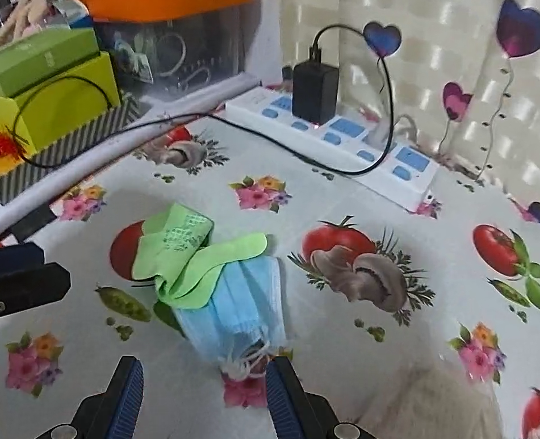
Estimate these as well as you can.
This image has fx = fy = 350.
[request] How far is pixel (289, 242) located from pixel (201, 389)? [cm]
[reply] I'd say 14.2 centimetres.
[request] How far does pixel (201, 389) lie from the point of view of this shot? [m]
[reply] The depth is 0.202 metres.
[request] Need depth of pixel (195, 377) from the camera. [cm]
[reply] The camera is 20.8 centimetres from pixel (195, 377).
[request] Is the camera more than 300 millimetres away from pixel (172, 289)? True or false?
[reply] False.
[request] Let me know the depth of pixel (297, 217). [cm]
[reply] Around 31.8 centimetres.
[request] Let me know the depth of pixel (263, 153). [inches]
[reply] The depth is 15.4 inches.
